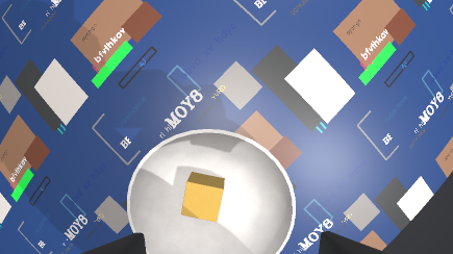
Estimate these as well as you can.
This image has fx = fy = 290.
Relative to the jaws, the side-to-side position of the block seen at [203, 197] is 2.5 centimetres to the left.
In this camera frame, the fingers aim at point [121, 5] once they move up.
To bring the tool in line with the bowl seen at [242, 213], nudge it right.
The left/right gap between the gripper fingers and point [121, 5] measures 11.4 centimetres to the left.
The lateral correction needed for point [14, 222] is to the left.
The forward distance from the fingertips along the tool axis to the block seen at [203, 197] is 10.5 centimetres.
